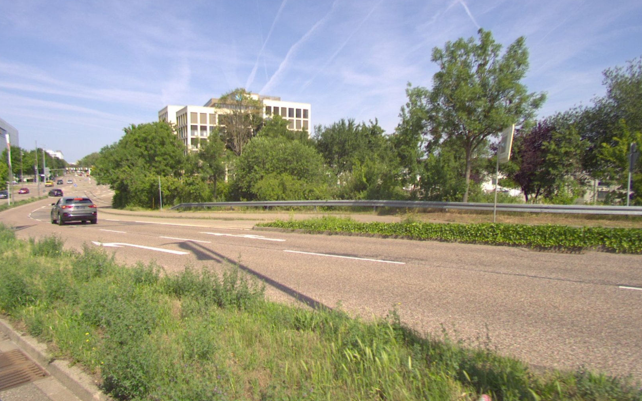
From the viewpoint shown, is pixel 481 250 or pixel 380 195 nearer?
pixel 481 250

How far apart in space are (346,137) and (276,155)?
1039 cm

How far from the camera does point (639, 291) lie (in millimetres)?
5292

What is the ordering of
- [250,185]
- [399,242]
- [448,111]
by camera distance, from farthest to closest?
[250,185]
[448,111]
[399,242]

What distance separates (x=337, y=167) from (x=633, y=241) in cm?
3556

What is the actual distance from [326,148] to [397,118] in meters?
19.4

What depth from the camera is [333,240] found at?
12153 millimetres

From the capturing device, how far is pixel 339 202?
25693 mm

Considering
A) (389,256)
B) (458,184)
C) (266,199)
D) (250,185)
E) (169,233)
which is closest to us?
(389,256)

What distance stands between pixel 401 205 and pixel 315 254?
39.0ft

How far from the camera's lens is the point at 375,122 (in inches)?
1929

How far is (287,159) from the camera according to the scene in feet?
108

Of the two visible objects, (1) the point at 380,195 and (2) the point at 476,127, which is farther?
(1) the point at 380,195

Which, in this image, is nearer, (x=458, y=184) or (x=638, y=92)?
(x=458, y=184)

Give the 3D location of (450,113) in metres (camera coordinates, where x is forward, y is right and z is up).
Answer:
(16.83, 5.36, 3.52)

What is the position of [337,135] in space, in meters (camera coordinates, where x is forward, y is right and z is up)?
(43.26, 1.69, 6.91)

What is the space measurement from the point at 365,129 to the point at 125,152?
3416 centimetres

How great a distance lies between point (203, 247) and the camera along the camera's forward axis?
1070 centimetres

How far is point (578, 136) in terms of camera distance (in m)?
34.4

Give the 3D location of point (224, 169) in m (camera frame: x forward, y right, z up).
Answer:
(29.86, -7.43, 2.30)

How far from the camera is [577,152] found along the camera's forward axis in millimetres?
32202

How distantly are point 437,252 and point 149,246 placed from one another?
7.91 m

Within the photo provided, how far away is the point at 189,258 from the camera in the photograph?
28.5 ft
